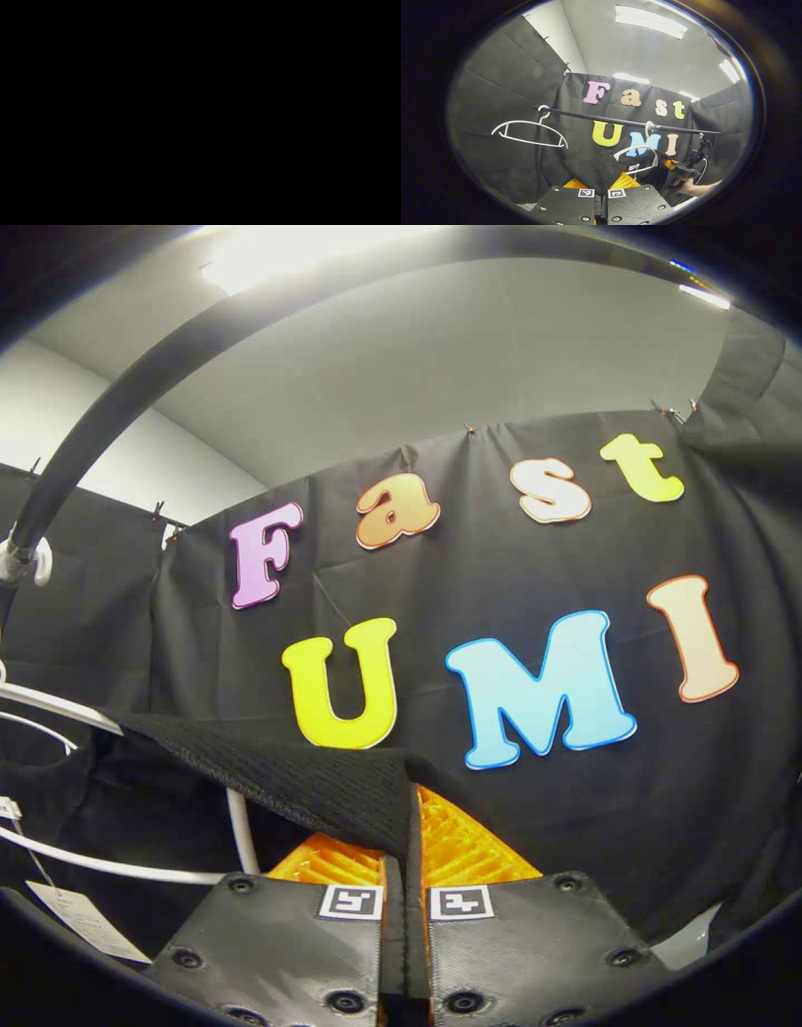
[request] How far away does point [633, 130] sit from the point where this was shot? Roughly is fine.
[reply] about 100 cm
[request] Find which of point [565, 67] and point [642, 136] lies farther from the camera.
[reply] point [565, 67]
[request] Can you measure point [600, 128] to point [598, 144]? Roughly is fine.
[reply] about 18 cm
